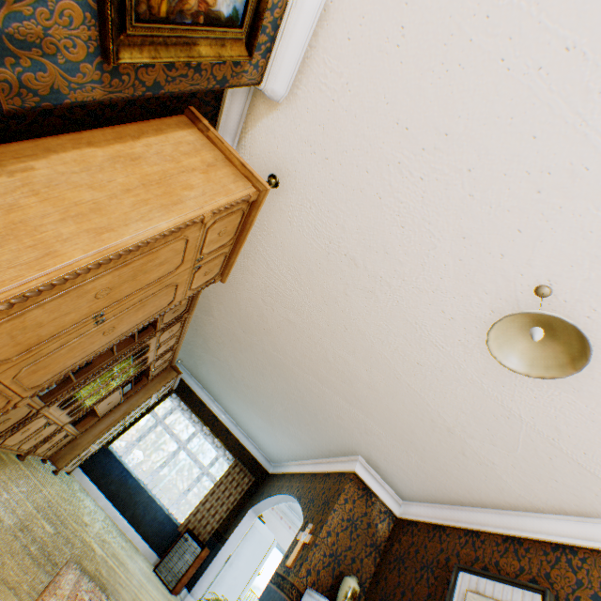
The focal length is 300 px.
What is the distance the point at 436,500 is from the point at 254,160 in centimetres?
531

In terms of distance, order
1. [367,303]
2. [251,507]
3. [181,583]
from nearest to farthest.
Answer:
[367,303], [181,583], [251,507]

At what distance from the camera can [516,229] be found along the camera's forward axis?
6.85ft

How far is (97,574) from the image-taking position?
317 cm

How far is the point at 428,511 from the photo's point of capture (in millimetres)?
4609

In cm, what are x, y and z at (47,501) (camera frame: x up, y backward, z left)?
(-241, -360, 303)

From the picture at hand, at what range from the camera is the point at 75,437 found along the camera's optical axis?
17.7 feet

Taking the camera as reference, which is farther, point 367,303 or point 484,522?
point 484,522

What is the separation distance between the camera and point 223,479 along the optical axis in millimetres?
7707

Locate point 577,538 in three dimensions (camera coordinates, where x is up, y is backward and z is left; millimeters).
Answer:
(-2398, -3027, -2786)

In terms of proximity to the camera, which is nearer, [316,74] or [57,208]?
[57,208]

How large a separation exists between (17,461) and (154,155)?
4349 millimetres

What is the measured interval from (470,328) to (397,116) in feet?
6.06

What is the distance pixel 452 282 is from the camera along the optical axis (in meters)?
2.56

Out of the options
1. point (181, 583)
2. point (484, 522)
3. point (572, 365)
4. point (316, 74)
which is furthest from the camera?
point (181, 583)

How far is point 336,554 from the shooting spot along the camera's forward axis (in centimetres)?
447

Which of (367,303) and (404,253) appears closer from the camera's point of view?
(404,253)

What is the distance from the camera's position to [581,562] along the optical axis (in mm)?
2898

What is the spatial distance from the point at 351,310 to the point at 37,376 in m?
2.80

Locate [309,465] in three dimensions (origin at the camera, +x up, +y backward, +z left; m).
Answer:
(-3.59, -6.55, -0.19)

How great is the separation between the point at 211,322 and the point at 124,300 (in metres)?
3.74

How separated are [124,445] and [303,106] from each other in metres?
78.9

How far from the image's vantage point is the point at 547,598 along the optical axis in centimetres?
281
